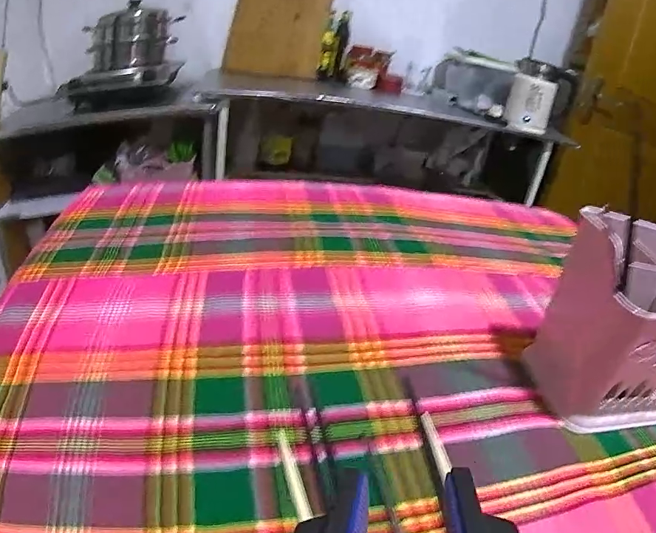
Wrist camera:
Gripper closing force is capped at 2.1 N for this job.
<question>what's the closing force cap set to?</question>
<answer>2.1 N</answer>
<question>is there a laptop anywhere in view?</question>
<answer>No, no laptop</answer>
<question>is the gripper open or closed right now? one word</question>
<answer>Open</answer>
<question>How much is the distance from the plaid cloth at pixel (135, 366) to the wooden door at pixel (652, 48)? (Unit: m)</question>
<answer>1.858m</answer>
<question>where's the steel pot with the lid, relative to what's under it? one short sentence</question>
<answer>The steel pot is on a dark cooker on the back counter.</answer>
